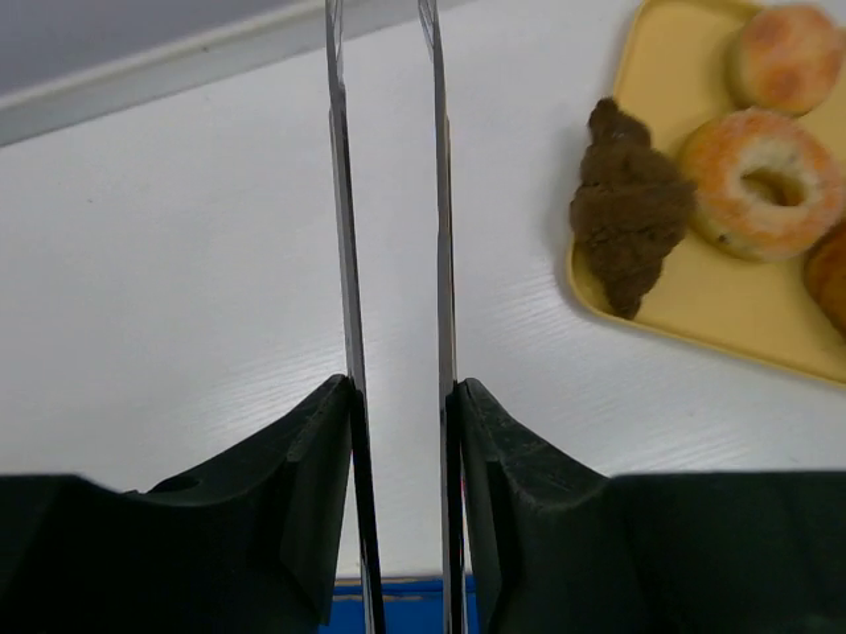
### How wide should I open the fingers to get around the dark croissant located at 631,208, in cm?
around 6 cm

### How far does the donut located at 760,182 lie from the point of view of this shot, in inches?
around 12 in

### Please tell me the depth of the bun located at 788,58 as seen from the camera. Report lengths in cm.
around 29 cm

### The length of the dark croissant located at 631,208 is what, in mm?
around 100 mm

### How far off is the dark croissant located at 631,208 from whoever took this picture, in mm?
around 274 mm

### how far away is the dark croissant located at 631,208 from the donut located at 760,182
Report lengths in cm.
around 10 cm

